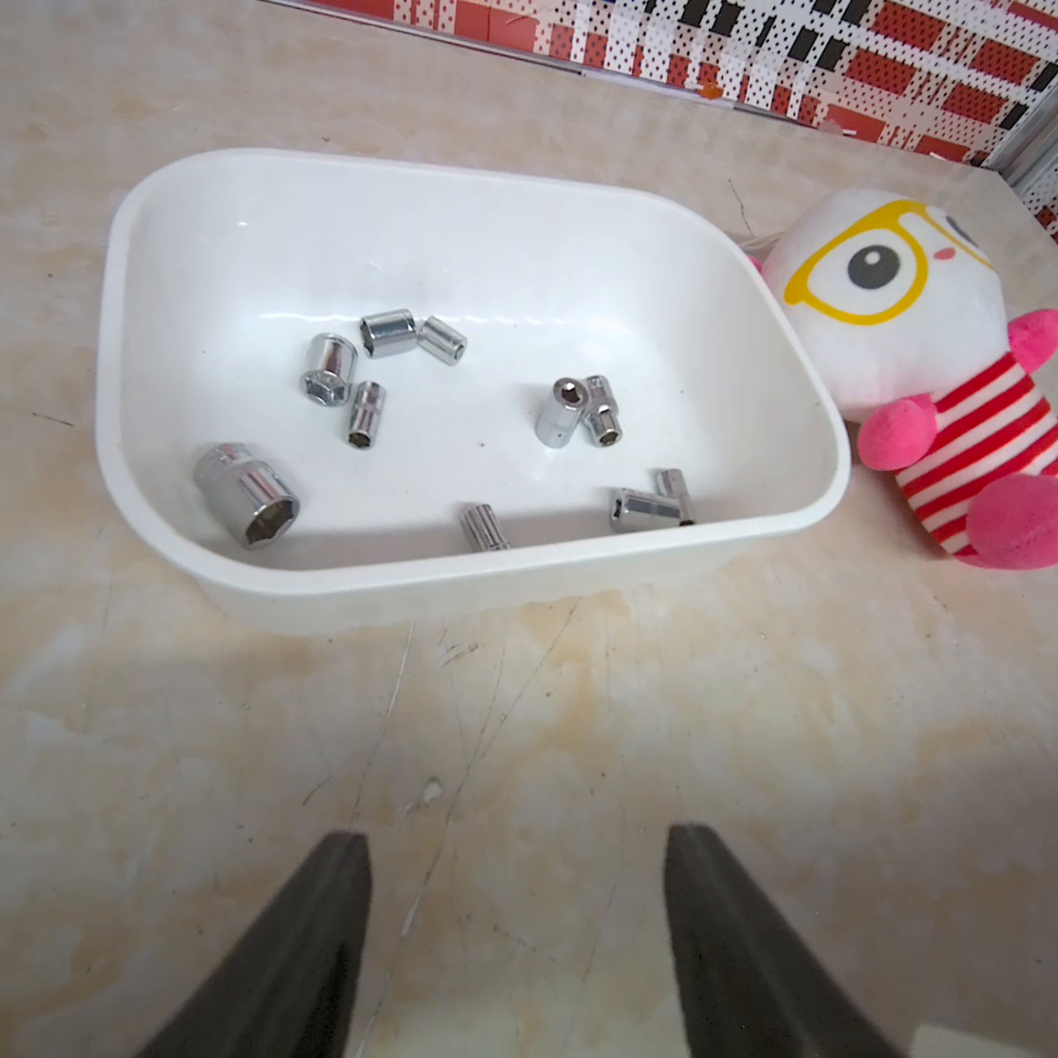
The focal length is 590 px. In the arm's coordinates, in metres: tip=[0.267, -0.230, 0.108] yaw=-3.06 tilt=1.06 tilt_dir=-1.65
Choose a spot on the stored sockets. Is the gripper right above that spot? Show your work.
Stored sockets: at (245, 494)
Where the gripper would land: (421, 891)
Offset right in the image ≈ -0.071 m
Offset up in the image ≈ 0.105 m
Image right, in the arm's axes = (cos(yaw), sin(yaw)) = (cos(-3.06), sin(-3.06)) = (-0.997, -0.082)
Image up, in the arm's axes = (-sin(yaw), cos(yaw)) = (0.082, -0.997)
Move = offset right × image right + offset up × image up = -0.071 × (-0.997, -0.082) + 0.105 × (0.082, -0.997) = (0.079, -0.099) m
Target = tip + move = (0.267, -0.230) + (0.079, -0.099) = (0.346, -0.329) m
Length of the move = √(0.079² + (-0.099)²) = 0.127 m
Lined up (within 0.02 m)? 0.127 ≥ 0.02, so no
